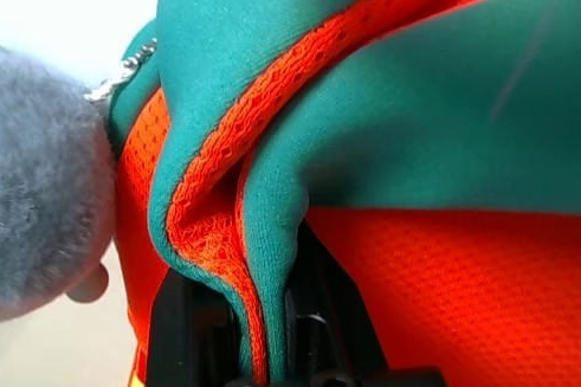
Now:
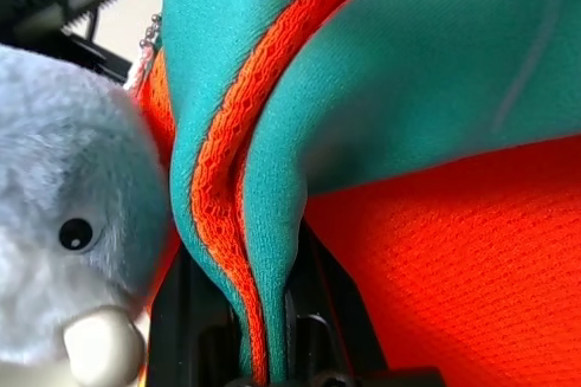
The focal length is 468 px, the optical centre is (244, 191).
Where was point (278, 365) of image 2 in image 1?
moved
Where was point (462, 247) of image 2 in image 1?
[463, 281]
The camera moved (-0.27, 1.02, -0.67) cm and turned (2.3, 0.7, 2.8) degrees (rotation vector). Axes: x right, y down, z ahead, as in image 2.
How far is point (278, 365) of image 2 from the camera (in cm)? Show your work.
In image 1: it moved, so can't triangulate
Depth by eye ≈ 8.5 cm
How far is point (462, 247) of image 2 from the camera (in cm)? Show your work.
In image 1: (463, 281)
Lens distortion: small
With the camera's turn undone = (463, 281) rotated by (-2.3, -0.7, -2.8) degrees = (462, 289)
Disparity in y = 289 − 247 = 42 px
Pixels from centre = 289 − 191 = 98 px
Depth = (focal length × move down − pixels from centre × move ahead) / disparity = (468 × 1.02 − 98 × (-0.67)) / 42 = (477.36 − (-65.66)) / 42 = 543.02 / 42 = 12.9 cm
